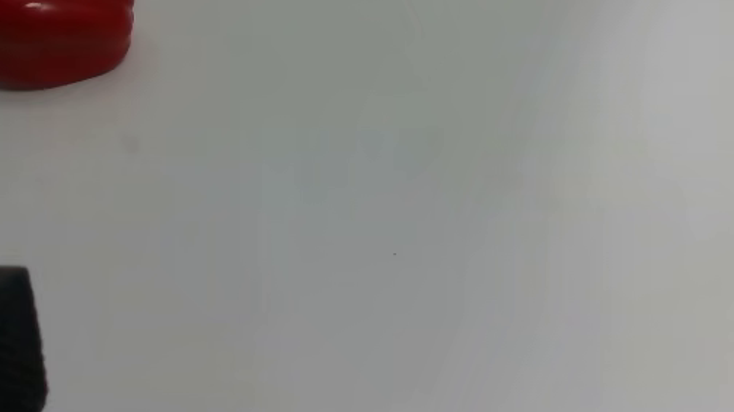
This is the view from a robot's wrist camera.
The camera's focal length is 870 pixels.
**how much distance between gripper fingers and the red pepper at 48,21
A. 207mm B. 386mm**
B

